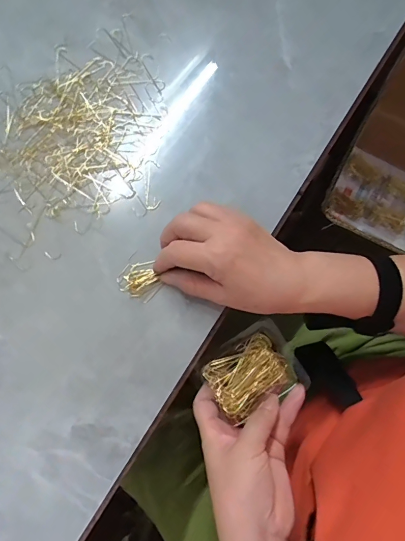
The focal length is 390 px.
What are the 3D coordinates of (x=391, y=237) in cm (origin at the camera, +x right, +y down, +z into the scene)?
(36.7, -6.4, 76.2)

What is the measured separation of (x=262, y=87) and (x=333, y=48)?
4.11 inches

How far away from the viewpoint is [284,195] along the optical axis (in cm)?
39.7

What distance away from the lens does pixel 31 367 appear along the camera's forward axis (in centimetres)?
34.1

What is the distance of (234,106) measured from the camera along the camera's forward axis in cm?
41.7

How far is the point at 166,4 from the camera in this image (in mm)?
466

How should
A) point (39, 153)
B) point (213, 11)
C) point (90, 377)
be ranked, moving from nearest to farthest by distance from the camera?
point (90, 377) < point (39, 153) < point (213, 11)

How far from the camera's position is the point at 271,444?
0.334 m

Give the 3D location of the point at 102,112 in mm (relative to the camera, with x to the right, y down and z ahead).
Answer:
(-106, -167, 416)

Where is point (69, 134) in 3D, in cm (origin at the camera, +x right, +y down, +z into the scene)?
(-13.8, -14.1, 40.7)

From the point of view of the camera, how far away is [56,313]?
35.7 centimetres

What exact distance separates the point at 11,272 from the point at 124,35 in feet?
0.987

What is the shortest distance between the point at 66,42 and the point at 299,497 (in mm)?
530

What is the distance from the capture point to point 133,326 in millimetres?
355

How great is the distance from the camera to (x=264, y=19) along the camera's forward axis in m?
0.450

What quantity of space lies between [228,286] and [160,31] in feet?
1.080

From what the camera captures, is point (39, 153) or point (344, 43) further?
point (344, 43)

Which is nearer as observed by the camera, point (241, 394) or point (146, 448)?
point (241, 394)

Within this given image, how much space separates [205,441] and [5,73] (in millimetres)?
434

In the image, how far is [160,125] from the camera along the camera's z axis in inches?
16.37

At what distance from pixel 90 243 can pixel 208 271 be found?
130 mm

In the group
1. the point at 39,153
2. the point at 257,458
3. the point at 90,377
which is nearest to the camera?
the point at 257,458
